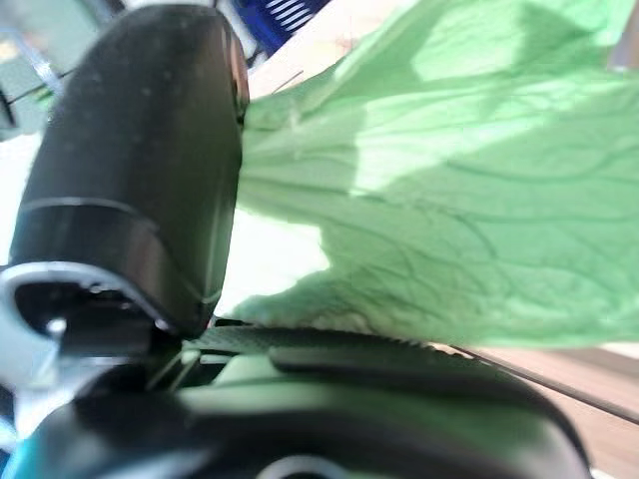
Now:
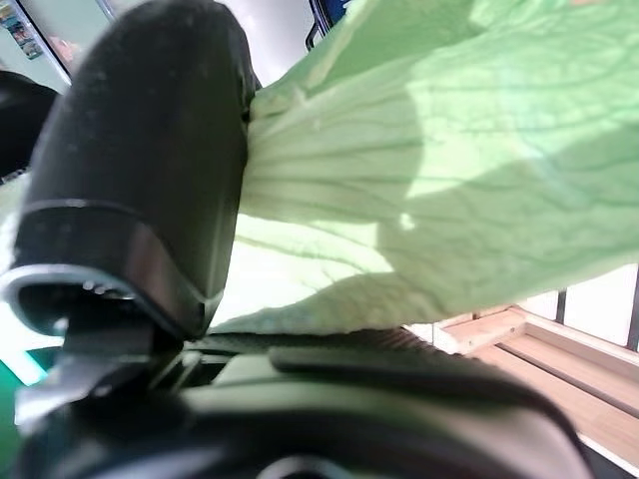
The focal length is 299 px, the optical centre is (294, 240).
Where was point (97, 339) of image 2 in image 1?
on the gripper
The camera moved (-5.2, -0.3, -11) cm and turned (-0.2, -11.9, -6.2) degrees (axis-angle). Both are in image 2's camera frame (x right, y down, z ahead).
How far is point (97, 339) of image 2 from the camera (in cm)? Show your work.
In image 1: it moves with the camera, so can't triangulate
Estimated depth ≈ 4.8 cm
